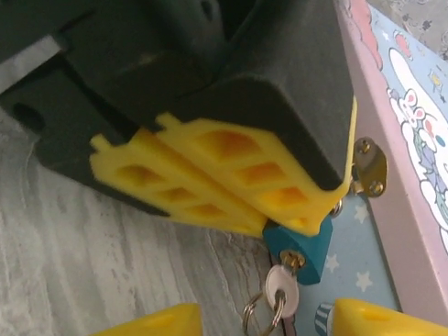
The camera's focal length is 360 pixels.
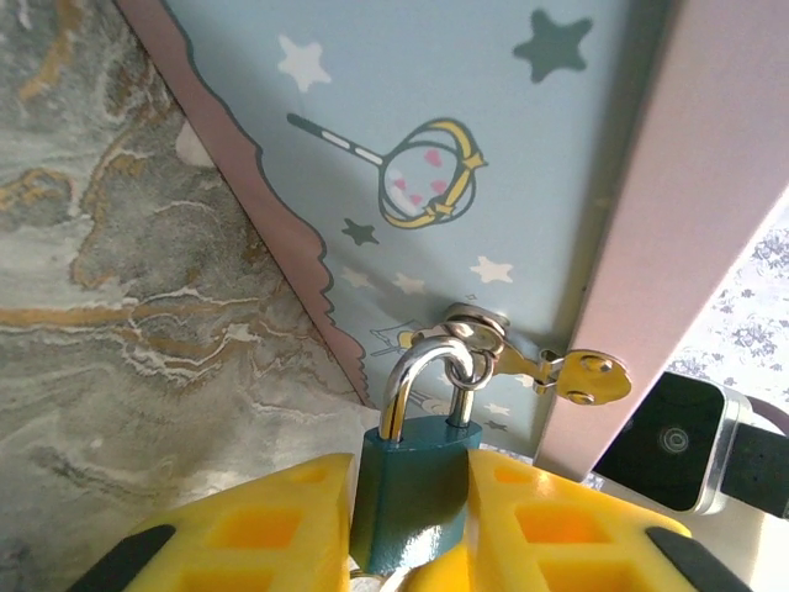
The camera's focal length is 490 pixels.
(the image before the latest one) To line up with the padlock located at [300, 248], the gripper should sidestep right.
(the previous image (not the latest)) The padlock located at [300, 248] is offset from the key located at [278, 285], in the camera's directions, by 0.6 centimetres right, 1.6 centimetres up and 1.6 centimetres back.
